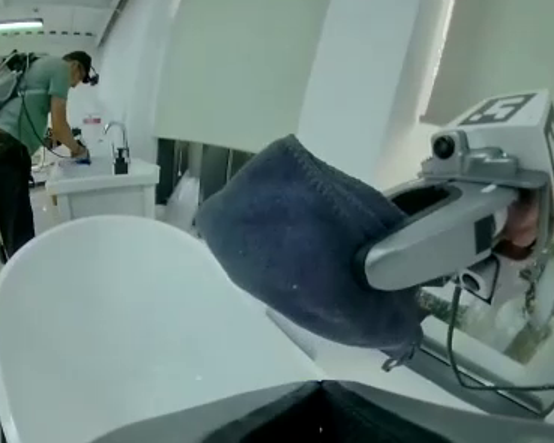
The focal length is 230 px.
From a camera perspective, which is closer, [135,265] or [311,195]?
[311,195]

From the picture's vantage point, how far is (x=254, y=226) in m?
0.11

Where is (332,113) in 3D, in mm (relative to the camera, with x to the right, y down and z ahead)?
(109, -234, 472)

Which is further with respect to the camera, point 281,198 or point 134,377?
point 134,377

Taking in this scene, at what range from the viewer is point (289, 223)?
4.30 inches

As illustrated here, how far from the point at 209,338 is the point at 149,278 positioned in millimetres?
313

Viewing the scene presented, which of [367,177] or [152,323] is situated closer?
[367,177]

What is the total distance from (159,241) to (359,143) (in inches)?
29.64

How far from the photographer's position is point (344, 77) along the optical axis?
1.464 ft

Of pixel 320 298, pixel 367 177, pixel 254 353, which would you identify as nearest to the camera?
pixel 320 298

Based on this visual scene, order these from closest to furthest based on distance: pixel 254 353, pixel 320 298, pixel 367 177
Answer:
pixel 320 298 < pixel 367 177 < pixel 254 353

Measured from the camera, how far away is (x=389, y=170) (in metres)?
0.45

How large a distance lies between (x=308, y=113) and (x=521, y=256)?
1.645 ft

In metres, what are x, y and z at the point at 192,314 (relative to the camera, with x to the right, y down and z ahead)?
(-0.313, 0.320, 0.766)

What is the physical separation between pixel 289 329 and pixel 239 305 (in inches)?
6.52

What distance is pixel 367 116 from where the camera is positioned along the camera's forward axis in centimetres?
42.0

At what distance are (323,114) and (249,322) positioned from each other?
1.869ft

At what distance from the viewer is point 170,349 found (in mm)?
766

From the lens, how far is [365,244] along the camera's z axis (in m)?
0.10

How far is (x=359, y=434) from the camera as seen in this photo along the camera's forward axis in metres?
0.06

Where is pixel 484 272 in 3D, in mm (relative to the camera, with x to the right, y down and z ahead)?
(132, 26, 106)

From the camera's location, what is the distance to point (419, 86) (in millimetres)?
423

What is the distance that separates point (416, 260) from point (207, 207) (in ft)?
0.36
